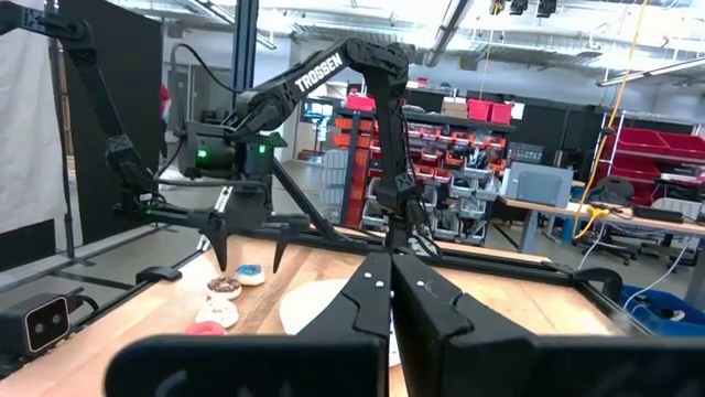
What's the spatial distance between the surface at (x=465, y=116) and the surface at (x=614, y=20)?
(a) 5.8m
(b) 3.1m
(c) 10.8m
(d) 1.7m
b
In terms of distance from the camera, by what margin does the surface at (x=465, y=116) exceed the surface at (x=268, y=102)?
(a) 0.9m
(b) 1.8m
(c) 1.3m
b
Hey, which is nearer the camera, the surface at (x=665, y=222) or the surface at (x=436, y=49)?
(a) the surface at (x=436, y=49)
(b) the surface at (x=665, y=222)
b
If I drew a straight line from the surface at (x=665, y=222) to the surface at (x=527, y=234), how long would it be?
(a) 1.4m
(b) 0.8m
b
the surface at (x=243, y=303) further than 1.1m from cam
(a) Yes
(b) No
b
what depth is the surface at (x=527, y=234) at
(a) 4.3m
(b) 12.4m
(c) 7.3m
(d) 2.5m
d
